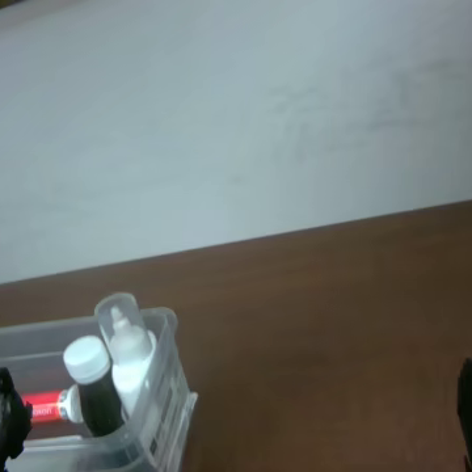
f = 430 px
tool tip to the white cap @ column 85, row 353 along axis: 17 cm
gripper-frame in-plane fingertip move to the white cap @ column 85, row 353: Left by 10 cm, down by 13 cm
